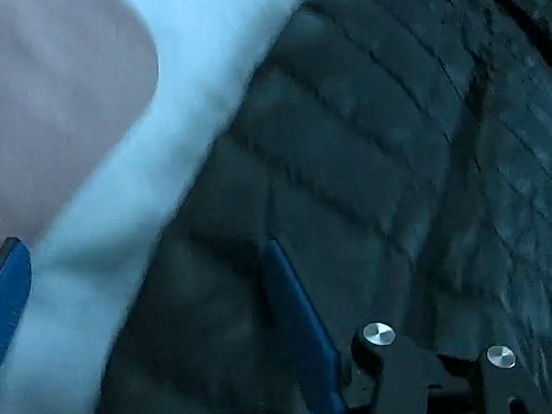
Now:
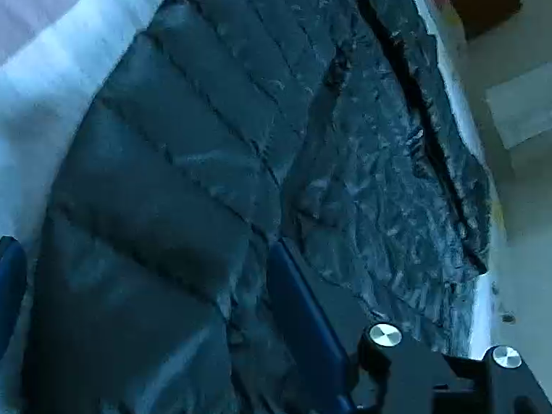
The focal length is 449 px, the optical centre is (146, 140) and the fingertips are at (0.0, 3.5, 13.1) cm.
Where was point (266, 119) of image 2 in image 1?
[390, 183]
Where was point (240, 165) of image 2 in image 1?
[352, 258]
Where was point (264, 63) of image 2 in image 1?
[384, 112]
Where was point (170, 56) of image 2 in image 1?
[258, 148]
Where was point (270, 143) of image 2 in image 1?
[397, 212]
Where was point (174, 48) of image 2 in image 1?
[263, 135]
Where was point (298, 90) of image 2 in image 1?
[432, 130]
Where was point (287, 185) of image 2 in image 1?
[424, 256]
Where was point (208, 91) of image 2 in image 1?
[309, 176]
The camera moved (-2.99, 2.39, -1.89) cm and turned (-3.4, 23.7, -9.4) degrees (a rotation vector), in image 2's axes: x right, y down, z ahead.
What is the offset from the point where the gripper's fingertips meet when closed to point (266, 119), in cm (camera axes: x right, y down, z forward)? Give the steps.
In image 1: (390, 183)
Lens distortion: too large to triangulate
Depth by eye ≈ 19.1 cm
Right of the camera = (x - centre x) * depth / focal length = (266 - 146) * 19.1 / 449 = 5.1 cm
Down from the camera = (y - centre y) * depth / focal length = (119 - 140) * 19.1 / 449 = -0.9 cm
From the fingertips = (right, down, depth) - fingertips = (5.1, -0.9, 19.1) - (0.0, 3.5, 13.1) = (5.1, -4.4, 6.0) cm
Would the fingertips close on that exact spot? no
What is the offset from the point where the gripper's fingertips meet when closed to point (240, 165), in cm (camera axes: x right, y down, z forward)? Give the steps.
In image 1: (352, 258)
Lens distortion: too large to triangulate
Depth by eye ≈ 16.4 cm
Right of the camera = (x - centre x) * depth / focal length = (240 - 146) * 16.4 / 449 = 3.4 cm
Down from the camera = (y - centre y) * depth / focal length = (165 - 140) * 16.4 / 449 = 0.9 cm
From the fingertips = (right, down, depth) - fingertips = (3.4, 0.9, 16.4) - (0.0, 3.5, 13.1) = (3.4, -2.6, 3.3) cm
Would the fingertips close on that exact spot? no
